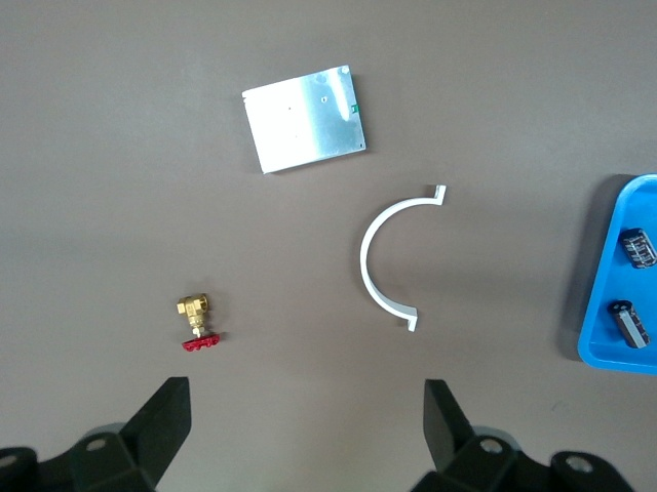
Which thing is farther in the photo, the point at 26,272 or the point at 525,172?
the point at 26,272

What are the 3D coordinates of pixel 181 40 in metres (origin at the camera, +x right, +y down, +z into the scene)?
(-0.190, -0.265, 0.497)

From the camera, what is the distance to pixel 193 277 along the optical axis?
56.5 cm

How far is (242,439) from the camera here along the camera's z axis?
622mm

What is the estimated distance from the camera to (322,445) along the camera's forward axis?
2.028 ft

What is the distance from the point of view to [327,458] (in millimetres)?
623

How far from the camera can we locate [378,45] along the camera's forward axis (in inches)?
19.27

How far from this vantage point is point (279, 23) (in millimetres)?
488

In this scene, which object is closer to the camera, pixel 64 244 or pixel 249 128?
pixel 249 128

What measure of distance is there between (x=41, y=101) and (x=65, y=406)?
45.4cm

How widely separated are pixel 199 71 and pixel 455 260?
0.418 metres

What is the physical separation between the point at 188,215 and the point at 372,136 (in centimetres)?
27.0

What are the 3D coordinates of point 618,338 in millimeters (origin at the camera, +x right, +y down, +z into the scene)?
(404, 125, 556)

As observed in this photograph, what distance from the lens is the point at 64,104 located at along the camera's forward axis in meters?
0.518

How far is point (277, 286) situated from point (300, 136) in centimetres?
21.0

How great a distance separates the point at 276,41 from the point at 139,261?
0.352 meters

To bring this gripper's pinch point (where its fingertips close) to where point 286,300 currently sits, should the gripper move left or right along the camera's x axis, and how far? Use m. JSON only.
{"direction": "left", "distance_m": 0.054}

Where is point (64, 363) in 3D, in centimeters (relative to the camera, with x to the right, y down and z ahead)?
(-40.9, 17.3, 60.3)

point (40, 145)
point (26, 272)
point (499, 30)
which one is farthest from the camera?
point (26, 272)

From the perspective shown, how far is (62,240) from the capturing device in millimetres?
560

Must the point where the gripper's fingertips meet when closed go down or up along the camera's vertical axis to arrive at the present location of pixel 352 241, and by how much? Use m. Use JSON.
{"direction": "up", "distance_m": 0.075}

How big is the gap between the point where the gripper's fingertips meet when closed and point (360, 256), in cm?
36.8

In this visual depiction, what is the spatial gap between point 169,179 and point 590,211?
1.852ft

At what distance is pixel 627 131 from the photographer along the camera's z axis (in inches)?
19.69

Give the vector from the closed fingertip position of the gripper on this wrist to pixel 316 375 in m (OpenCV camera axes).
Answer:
(-0.012, 0.124, 0.427)

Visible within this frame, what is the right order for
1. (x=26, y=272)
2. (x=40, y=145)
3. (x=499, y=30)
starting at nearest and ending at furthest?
(x=499, y=30) < (x=40, y=145) < (x=26, y=272)

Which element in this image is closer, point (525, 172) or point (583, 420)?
point (525, 172)
